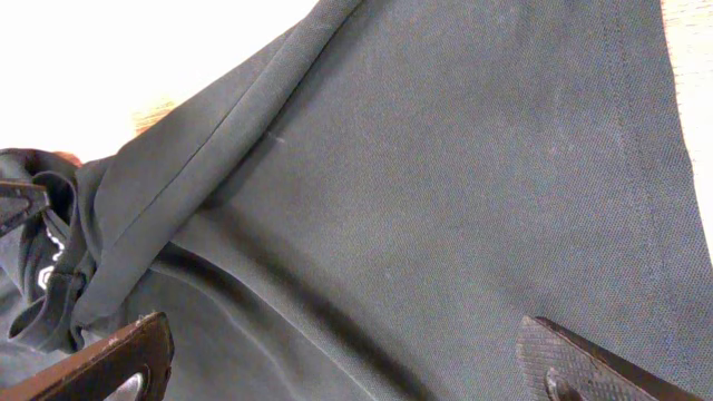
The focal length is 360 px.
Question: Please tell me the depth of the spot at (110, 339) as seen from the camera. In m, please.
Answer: It's about 0.07 metres away.

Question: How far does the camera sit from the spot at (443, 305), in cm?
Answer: About 17 centimetres.

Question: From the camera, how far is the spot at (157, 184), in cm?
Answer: The camera is 24 centimetres from the spot at (157, 184).

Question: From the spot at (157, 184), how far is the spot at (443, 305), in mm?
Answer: ~198 millimetres

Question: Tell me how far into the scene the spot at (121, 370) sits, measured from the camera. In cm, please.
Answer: Roughly 7 centimetres from the viewpoint.

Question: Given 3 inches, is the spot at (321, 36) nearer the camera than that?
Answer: No.

